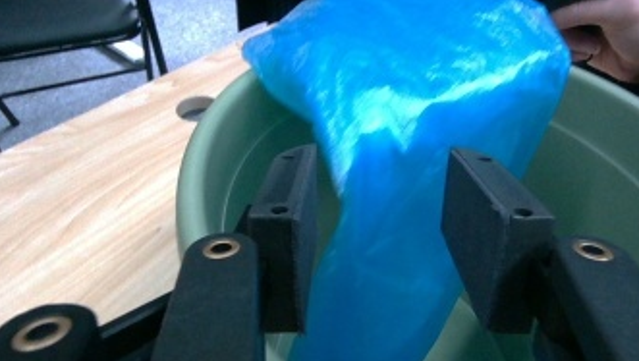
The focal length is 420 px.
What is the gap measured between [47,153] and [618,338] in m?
0.487

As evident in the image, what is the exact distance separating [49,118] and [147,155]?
121.0 cm

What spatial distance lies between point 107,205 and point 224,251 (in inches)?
13.99

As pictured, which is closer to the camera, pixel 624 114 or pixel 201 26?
pixel 624 114

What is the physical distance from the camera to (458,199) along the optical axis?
95 millimetres

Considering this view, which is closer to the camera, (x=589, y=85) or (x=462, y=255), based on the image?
(x=462, y=255)

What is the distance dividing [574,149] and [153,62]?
1.623 m

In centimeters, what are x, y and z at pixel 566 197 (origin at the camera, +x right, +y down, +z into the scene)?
(13.8, 1.0, 22.7)

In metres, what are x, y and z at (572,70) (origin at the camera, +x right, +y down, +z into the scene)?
(0.131, -0.057, 0.208)

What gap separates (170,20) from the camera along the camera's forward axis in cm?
192.2

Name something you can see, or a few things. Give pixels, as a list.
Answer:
- hanging bag (416,60)

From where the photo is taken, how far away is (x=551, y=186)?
23.4 cm

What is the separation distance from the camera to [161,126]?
1.527 ft

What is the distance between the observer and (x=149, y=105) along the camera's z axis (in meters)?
0.492

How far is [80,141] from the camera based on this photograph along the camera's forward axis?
441 millimetres

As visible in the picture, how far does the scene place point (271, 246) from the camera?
76 millimetres

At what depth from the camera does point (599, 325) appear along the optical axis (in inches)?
2.08

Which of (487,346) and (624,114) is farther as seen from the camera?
(487,346)
